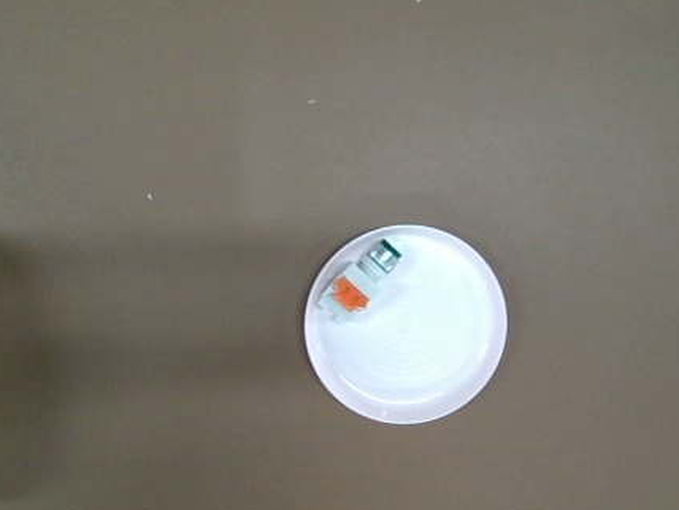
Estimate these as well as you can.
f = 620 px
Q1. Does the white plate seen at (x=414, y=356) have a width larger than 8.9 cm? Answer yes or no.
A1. yes

